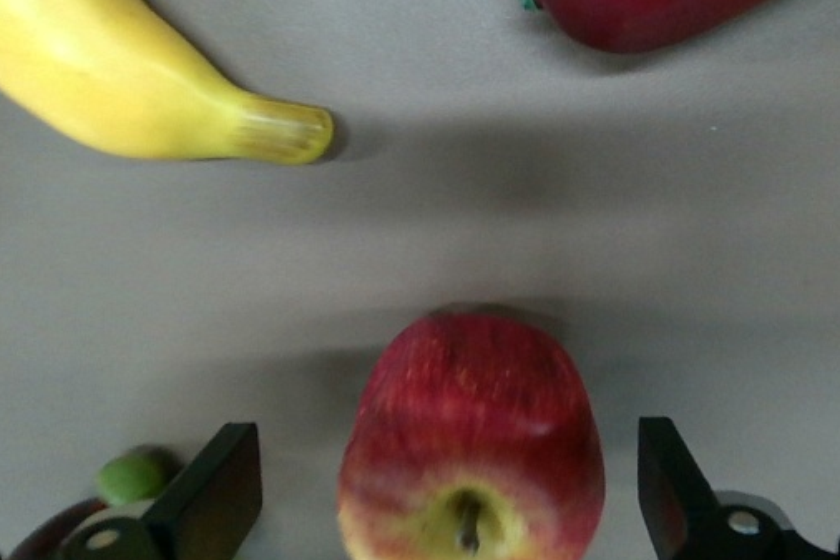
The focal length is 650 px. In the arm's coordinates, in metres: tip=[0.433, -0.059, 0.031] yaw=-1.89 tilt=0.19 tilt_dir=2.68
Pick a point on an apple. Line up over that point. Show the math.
Apple: pixel (473, 467)
Where the gripper would land: (452, 435)
Gap right in the picture ≈ 0.006 m
Gap up in the picture ≈ 0.003 m
Picture right, in the arm's axes = (cos(yaw), sin(yaw)) = (cos(-1.89), sin(-1.89)) = (-0.314, -0.949)
Picture up, in the arm's axes = (-sin(yaw), cos(yaw)) = (0.949, -0.314)
Move = gap right × picture right + gap up × picture up = 0.006 × (-0.314, -0.949) + 0.003 × (0.949, -0.314) = (0.001, -0.007) m
Target = tip + move = (0.433, -0.059) + (0.001, -0.007) = (0.434, -0.066) m
Distance to move = √(0.001² + (-0.007)²) = 0.007 m
Lined up already (within 0.02 m)? 0.007 < 0.02, so yes
